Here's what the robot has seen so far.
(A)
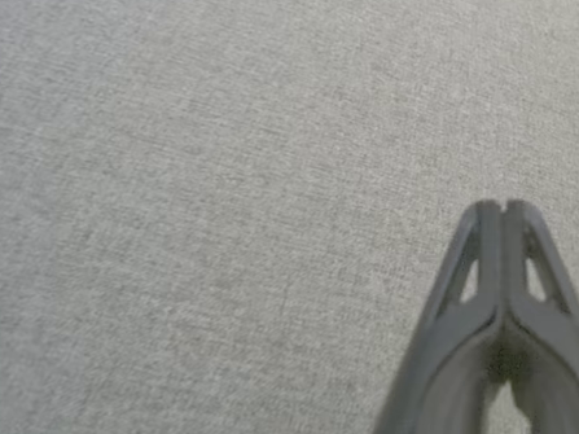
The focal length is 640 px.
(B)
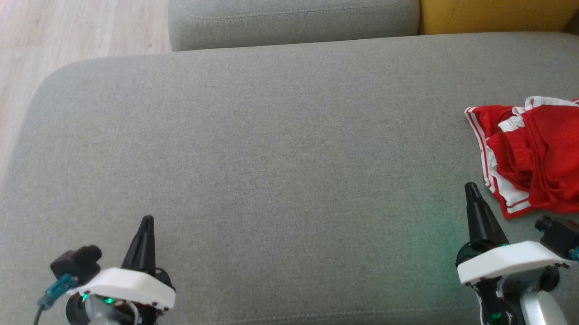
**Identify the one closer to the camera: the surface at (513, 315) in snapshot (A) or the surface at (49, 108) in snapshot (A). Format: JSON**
{"result": "surface at (513, 315) in snapshot (A)"}

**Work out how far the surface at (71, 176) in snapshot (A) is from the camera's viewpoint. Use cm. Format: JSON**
{"result_cm": 19.9}

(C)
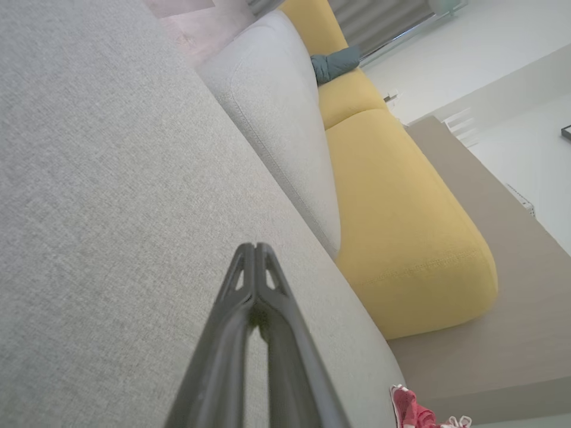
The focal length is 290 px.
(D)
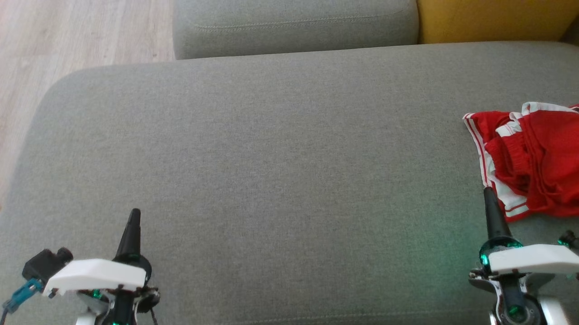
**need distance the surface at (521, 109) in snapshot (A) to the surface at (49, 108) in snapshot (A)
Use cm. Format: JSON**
{"result_cm": 16.6}

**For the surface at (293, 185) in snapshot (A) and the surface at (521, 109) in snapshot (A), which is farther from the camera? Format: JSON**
{"result": "surface at (521, 109) in snapshot (A)"}

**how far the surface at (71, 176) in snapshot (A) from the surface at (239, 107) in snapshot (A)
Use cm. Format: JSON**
{"result_cm": 5.4}

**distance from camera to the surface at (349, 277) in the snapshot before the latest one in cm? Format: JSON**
{"result_cm": 83.0}

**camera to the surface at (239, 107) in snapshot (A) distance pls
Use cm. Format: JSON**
{"result_cm": 22.4}

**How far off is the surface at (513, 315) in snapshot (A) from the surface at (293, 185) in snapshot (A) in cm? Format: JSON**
{"result_cm": 13.7}

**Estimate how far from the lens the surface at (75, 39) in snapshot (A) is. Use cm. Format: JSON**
{"result_cm": 23.2}

